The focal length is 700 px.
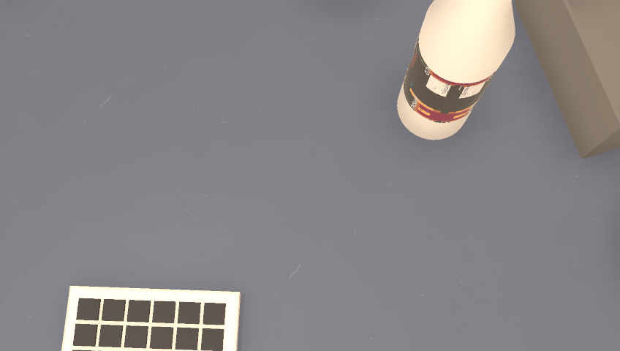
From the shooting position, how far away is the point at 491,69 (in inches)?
18.06

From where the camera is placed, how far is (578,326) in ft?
1.770

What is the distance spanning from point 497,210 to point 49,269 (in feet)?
1.186

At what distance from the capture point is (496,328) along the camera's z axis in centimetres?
53.8

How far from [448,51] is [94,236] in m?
0.311

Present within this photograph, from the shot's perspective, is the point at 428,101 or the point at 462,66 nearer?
the point at 462,66

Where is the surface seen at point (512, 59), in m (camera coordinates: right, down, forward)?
(0.175, -0.101, 0.603)

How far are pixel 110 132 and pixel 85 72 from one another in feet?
0.199

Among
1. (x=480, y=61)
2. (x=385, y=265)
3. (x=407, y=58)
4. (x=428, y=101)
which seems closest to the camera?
(x=480, y=61)

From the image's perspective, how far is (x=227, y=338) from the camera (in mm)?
521

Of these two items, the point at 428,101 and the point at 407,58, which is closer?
the point at 428,101

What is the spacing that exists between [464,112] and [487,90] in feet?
0.253

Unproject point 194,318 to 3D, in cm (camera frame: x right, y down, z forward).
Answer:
(-8.7, 10.7, 52.2)

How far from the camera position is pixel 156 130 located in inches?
22.91

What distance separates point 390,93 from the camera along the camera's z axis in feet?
1.946

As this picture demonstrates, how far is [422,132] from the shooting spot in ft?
1.874

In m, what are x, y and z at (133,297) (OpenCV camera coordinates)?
(-0.134, 0.093, 0.529)

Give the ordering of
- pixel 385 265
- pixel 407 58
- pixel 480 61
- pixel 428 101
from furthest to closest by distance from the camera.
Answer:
pixel 407 58, pixel 385 265, pixel 428 101, pixel 480 61

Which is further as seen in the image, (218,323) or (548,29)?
(548,29)

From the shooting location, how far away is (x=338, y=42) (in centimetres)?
60.7

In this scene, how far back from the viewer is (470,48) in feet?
1.429

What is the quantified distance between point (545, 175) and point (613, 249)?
78 mm

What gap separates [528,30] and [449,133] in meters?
0.124
